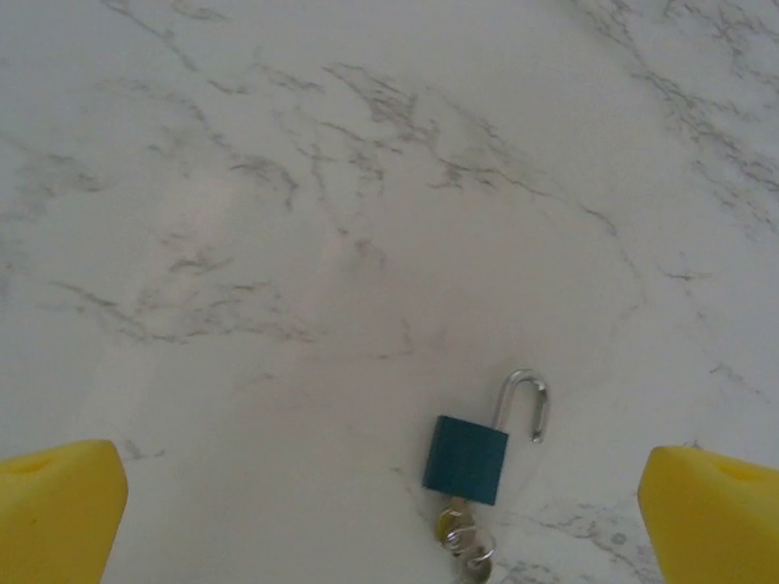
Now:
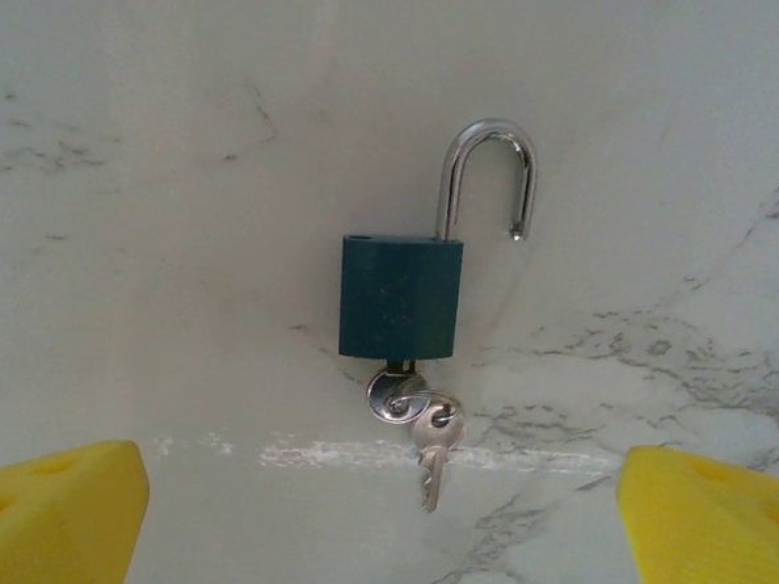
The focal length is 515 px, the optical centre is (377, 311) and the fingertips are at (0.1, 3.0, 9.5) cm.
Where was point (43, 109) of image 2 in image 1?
[291, 307]
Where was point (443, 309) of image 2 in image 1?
[494, 470]
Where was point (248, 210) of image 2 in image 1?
[385, 388]
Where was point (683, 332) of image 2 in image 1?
[634, 531]
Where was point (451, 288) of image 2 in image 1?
[498, 459]
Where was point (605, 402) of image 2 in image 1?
[584, 574]
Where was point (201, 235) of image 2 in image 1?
[355, 396]
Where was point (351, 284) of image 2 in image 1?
[441, 442]
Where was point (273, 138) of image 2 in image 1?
[410, 352]
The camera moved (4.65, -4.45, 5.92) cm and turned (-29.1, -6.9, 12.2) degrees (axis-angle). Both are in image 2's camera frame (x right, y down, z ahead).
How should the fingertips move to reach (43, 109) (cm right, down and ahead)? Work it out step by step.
Same point in image 1: (291, 307)
Lens distortion: small
With the camera's turn undone = (291, 307) rotated by (29.1, 6.9, -12.2) degrees = (318, 38)
Shift in x = 318 - 43 = 275 px
Pixels from centre = 318 - 377 = -59 px
Depth = (focal length * move right - pixels from centre * move ahead) / shift = (515 * 4.65 - (-59) * 5.92) / 275 = (2394.75 - (-349.28)) / 275 = 2744.03 / 275 = 10.0 cm
Right of the camera = (x - centre x) * depth / focal length = (43 - 377) * 10.0 / 515 = -6.5 cm
Down from the camera = (y - centre y) * depth / focal length = (109 - 311) * 10.0 / 515 = -3.9 cm
From the fingertips = (right, down, depth) - fingertips = (-6.5, -3.9, 10.0) - (0.1, 3.0, 9.5) = (-6.6, -6.9, 0.5) cm
Between the fingers? no
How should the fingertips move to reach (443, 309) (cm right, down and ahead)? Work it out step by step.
Same point in image 1: (494, 470)
Lens distortion: small
With the camera's turn undone = (494, 470) rotated by (29.1, 6.9, -12.2) degrees = (564, 168)
Shift in y = 168 - 309 = -141 px
Pixels from centre = 168 - 311 = -143 px
Depth = (focal length * move down - pixels from centre * move ahead) / shift = (515 * (-4.45) - (-143) * 5.92) / (-141) = (-2291.75 - (-846.56)) / (-141) = -1445.19 / (-141) = 10.2 cm
Right of the camera = (x - centre x) * depth / focal length = (443 - 377) * 10.2 / 515 = 1.3 cm
Down from the camera = (y - centre y) * depth / focal length = (309 - 311) * 10.2 / 515 = 0.0 cm
From the fingertips = (right, down, depth) - fingertips = (1.3, 0.0, 10.2) - (0.1, 3.0, 9.5) = (1.2, -3.0, 0.7) cm
Between the fingers? no
